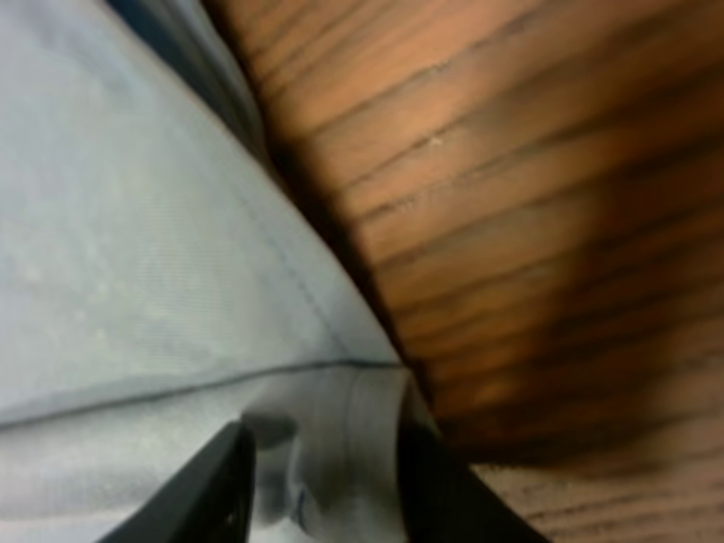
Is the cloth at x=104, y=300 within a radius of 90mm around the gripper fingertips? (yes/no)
yes
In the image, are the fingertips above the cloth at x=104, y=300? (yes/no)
no
